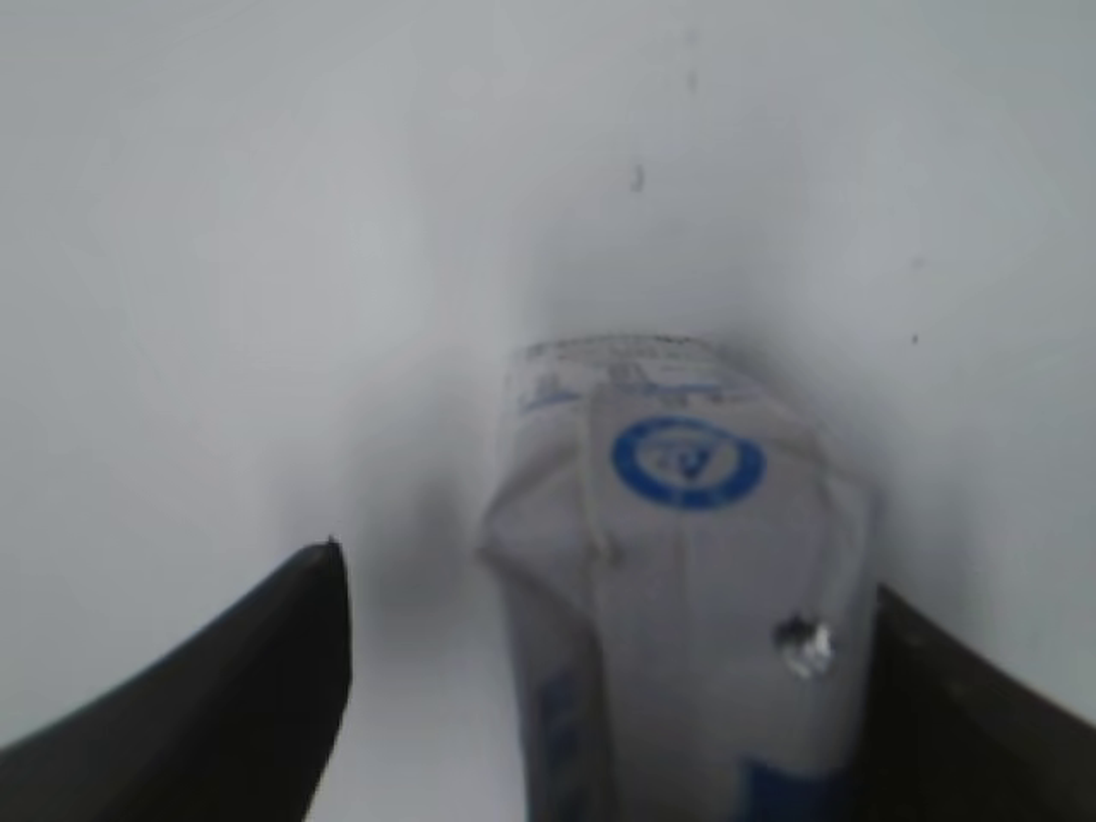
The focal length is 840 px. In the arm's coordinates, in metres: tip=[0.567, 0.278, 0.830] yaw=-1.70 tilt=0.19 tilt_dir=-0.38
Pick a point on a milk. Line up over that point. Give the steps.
Milk: pixel (677, 567)
Going straight down, the gripper lands at: (567, 631)
Error right in the picture ≈ 0.008 m
Error up in the picture ≈ 0.025 m
Picture right, in the arm's axes = (cos(yaw), sin(yaw)) = (cos(-1.70), sin(-1.70)) = (-0.129, -0.992)
Picture up, in the arm's axes = (-sin(yaw), cos(yaw)) = (0.992, -0.129)
Move = error right · picture right + error up · picture up = 0.008 · (-0.129, -0.992) + 0.025 · (0.992, -0.129) = (0.024, -0.011) m
Goal = tip + move = (0.567, 0.278) + (0.024, -0.011) = (0.591, 0.267) m
Distance to move = √(0.024² + (-0.011)²) = 0.026 m
Lined up to begin with (within 0.02 m)? 0.026 ≥ 0.02, so no
